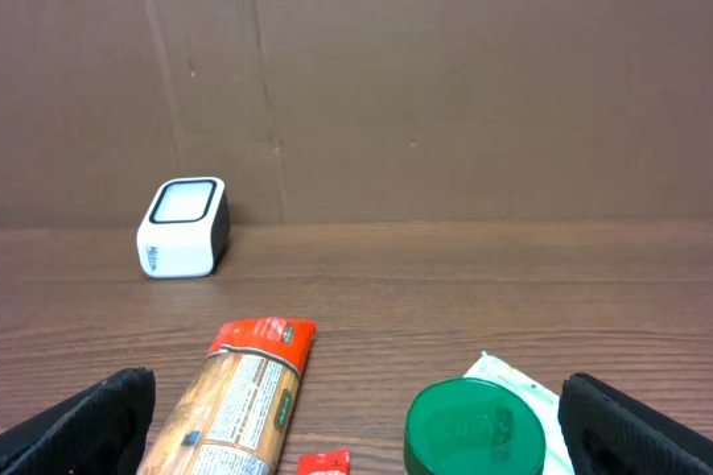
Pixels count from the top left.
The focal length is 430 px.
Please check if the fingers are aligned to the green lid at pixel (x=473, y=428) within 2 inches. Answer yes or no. No.
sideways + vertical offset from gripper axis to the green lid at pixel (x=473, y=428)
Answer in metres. 0.054 metres to the right; 0.092 metres down.
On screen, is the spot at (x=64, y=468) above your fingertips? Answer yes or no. No.
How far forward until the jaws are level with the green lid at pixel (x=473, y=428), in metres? About 0.071 metres.
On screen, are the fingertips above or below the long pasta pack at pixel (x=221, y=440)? Above.
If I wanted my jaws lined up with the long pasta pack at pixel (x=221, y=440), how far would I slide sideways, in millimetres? 83 millimetres to the left.
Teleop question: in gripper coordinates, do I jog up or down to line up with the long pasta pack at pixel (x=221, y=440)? Down.
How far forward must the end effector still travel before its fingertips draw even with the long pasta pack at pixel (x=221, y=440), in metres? About 0.113 metres.
